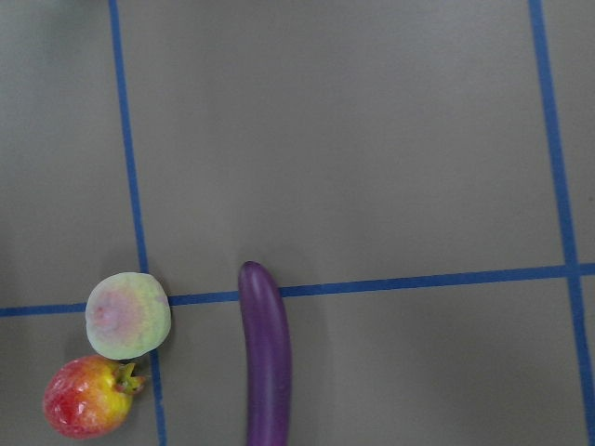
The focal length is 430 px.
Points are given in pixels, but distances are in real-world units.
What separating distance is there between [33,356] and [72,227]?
154 mm

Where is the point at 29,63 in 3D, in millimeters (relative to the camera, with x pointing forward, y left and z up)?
(478, 301, 177)

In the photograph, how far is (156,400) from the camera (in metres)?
0.441

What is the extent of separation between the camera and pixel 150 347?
15.65 inches

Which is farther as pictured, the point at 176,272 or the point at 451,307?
the point at 176,272

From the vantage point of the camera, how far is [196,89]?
16.94 inches

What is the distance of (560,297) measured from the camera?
1.168ft

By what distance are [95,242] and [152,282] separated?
0.097 meters

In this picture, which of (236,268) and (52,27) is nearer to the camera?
(236,268)

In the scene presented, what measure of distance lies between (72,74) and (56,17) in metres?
0.069

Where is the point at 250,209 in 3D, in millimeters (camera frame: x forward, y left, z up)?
(417, 46, 11)

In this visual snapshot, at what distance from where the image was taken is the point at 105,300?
1.249ft

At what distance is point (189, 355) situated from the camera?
17.02 inches

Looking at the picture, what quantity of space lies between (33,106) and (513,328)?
537 mm

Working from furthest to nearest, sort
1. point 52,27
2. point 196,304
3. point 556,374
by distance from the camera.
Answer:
point 52,27, point 196,304, point 556,374

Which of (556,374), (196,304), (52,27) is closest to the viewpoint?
(556,374)

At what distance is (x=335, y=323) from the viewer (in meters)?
0.399

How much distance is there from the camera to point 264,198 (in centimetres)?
41.4

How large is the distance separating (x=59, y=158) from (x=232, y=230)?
21.8 cm

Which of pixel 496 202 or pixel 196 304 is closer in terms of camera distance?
pixel 496 202

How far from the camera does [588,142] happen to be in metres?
0.351

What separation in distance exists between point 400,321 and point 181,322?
0.707ft

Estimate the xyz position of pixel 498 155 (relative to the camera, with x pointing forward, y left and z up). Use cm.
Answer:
(36.7, -17.2, 5.6)
